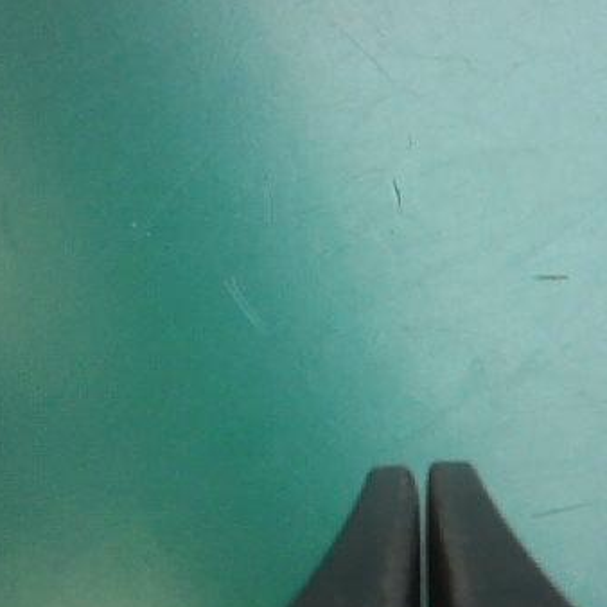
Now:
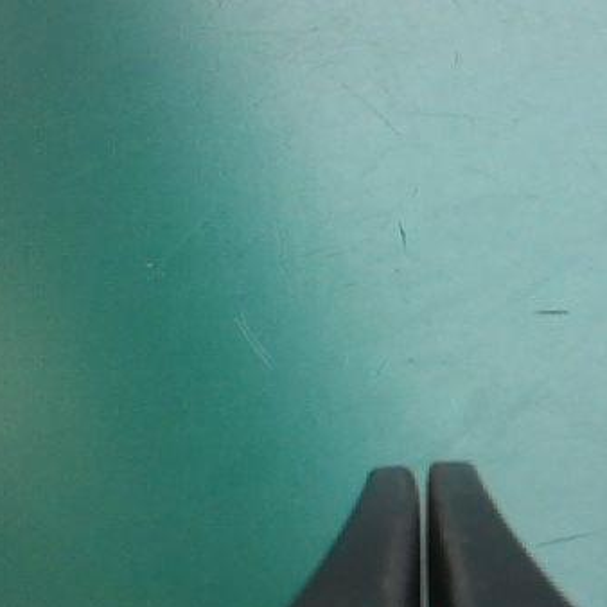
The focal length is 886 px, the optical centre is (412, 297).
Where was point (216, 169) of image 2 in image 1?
[200, 118]
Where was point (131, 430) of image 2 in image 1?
[125, 399]
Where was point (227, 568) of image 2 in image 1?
[227, 539]
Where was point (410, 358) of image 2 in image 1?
[406, 325]
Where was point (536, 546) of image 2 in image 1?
[532, 518]
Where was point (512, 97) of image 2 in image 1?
[513, 38]
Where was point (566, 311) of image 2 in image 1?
[566, 276]
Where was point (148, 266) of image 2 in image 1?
[133, 225]
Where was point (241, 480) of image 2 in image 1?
[238, 451]
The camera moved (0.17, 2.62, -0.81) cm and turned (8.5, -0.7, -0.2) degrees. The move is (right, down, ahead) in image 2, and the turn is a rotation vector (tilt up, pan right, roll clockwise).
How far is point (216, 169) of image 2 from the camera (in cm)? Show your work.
Match in image 1: (200, 118)
Lens distortion: small
With the camera's turn undone = (200, 118) rotated by (-8.5, 0.7, 0.2) degrees = (216, 251)
Shift in y = 251 − 169 = 82 px
Pixels from centre = 251 − 297 = -46 px
Depth = (focal length × move down − pixels from centre × move ahead) / shift = (886 × 2.62 − (-46) × (-0.81)) / 82 = (2321.32 − 37.26) / 82 = 2284.06 / 82 = 27.9 cm
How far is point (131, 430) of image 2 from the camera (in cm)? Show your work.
Match in image 1: (125, 399)
Lens distortion: small
With the camera's turn undone = (125, 399) rotated by (-8.5, 0.7, 0.2) degrees = (128, 534)
Shift in y = 534 − 430 = 104 px
Pixels from centre = 534 − 297 = 237 px
Depth = (focal length × move down − pixels from centre × move ahead) / shift = (886 × 2.62 − 237 × (-0.81)) / 104 = (2321.32 − (-191.97)) / 104 = 2513.29 / 104 = 24.2 cm
